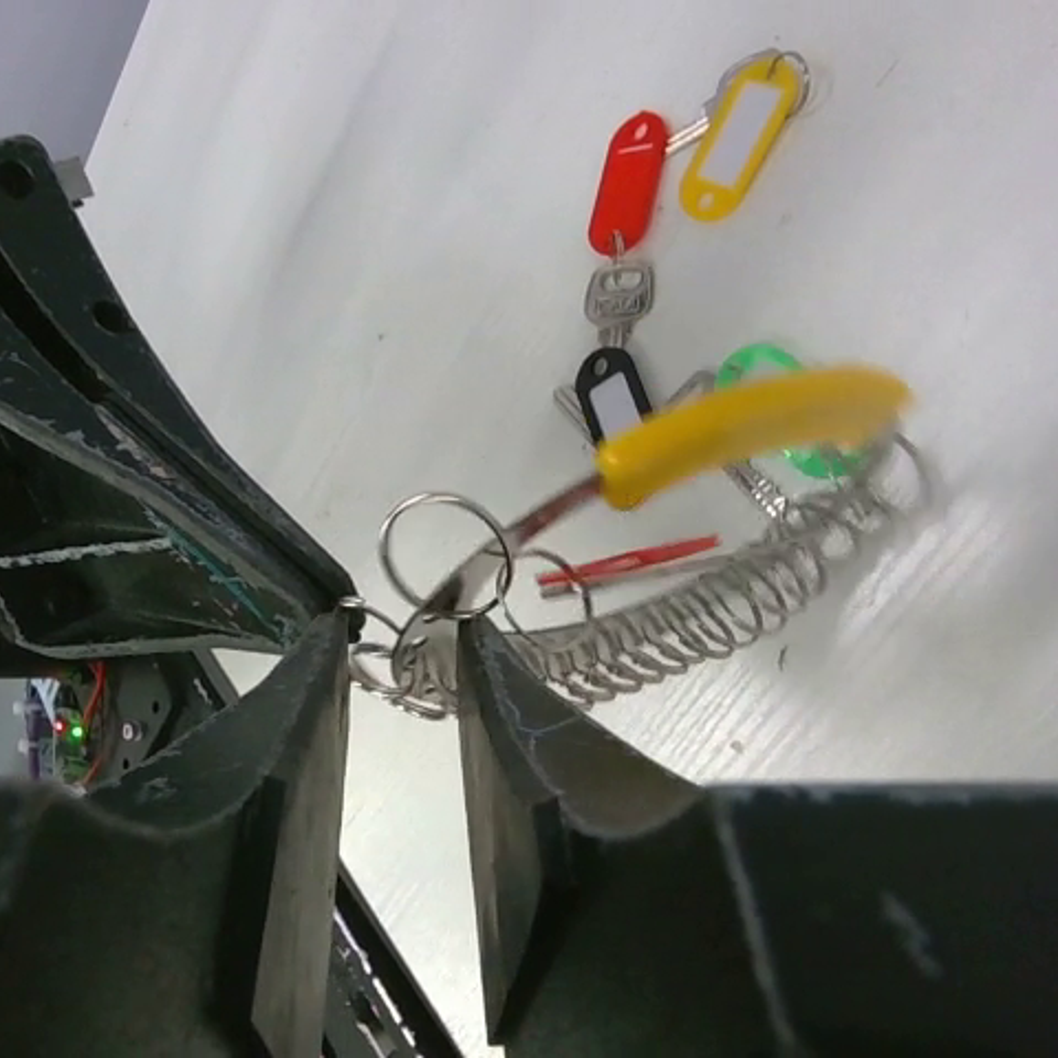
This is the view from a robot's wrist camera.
**Suppose the image is cut down the middle and the two halves trade places. Would the yellow tag at (754, 109) then sit in the left-hand half?
A) no
B) yes**
B)

**Someone facing the camera is told to glance toward the yellow tag at (754, 109). With 12 o'clock straight ahead, should they glance nearer 9 o'clock or 3 o'clock?
A) 9 o'clock
B) 3 o'clock**
A)

